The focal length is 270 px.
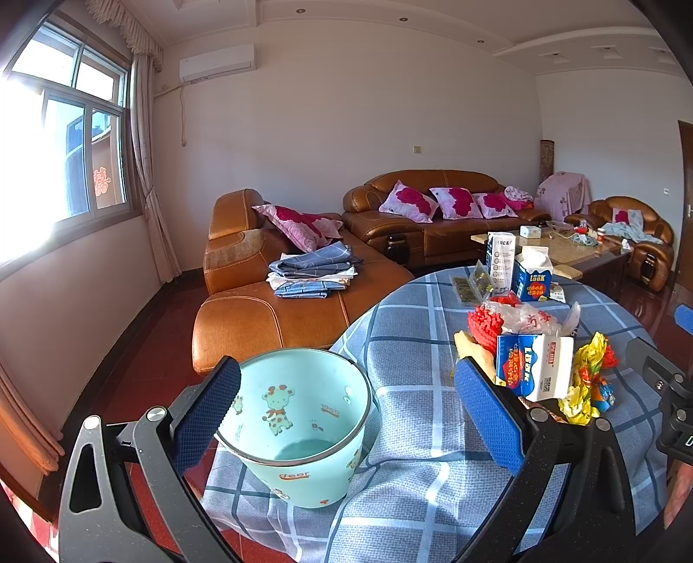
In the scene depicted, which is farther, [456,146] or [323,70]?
[456,146]

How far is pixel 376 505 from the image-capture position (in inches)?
7.89

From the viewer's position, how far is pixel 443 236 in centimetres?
203.3

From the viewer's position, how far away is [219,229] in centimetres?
137.3

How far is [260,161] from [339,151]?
2.672ft

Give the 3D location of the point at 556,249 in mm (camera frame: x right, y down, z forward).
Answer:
(1243, -205, 1222)

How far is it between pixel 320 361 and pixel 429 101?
328.9cm

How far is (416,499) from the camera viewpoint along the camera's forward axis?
0.192 m

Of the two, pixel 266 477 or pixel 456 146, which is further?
pixel 456 146

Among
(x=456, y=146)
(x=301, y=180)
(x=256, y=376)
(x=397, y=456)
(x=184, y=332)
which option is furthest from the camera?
(x=456, y=146)

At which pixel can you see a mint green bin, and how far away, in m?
(298, 425), 0.461 m

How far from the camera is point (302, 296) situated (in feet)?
3.445

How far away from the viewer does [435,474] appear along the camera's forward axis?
205mm

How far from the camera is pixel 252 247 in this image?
1.271 metres

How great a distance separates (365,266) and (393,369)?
0.951 m

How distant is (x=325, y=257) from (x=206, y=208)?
1851 mm

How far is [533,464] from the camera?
0.143ft

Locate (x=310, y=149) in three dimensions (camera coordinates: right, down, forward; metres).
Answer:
(-0.370, -1.370, 2.456)
